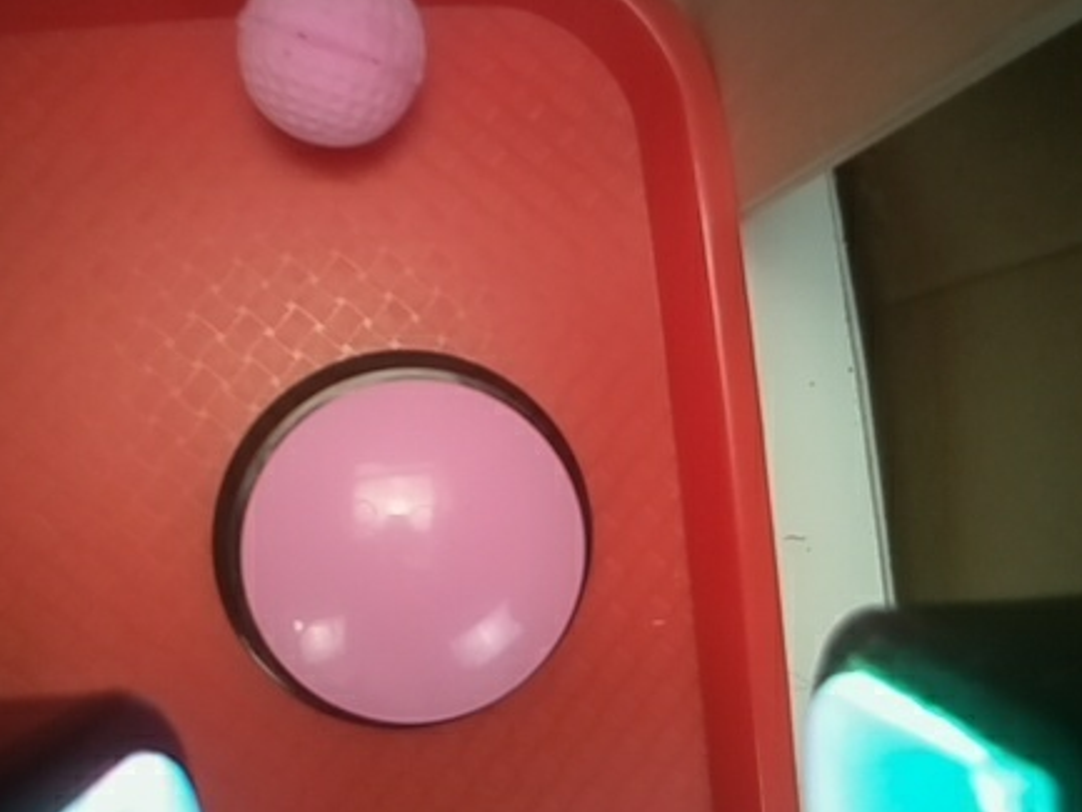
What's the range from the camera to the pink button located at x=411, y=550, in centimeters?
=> around 17.2 cm
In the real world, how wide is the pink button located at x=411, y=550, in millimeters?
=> around 81 mm
